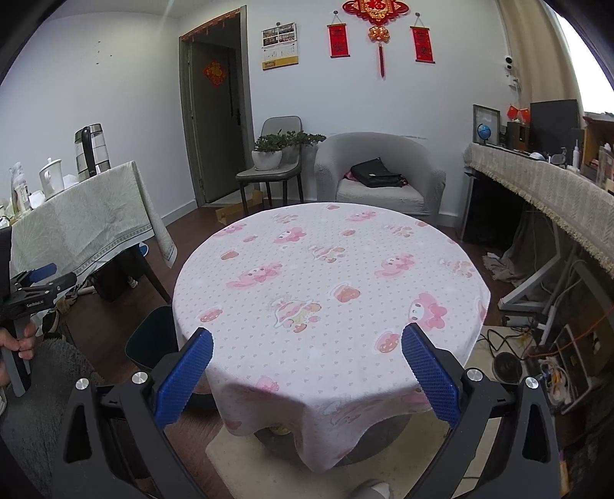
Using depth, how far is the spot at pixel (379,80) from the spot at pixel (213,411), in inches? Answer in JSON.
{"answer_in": 81.5}

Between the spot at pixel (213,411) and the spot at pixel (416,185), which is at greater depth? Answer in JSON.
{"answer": "spot at pixel (416,185)"}

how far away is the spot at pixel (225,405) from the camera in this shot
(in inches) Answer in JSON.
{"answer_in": 8.5}

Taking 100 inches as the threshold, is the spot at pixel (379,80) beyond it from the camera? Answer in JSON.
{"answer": false}

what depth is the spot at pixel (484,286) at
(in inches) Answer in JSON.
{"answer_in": 10.8}

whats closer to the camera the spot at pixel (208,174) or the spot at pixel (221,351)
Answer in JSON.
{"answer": "spot at pixel (221,351)"}

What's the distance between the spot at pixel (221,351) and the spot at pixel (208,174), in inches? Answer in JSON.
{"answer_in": 105.0}

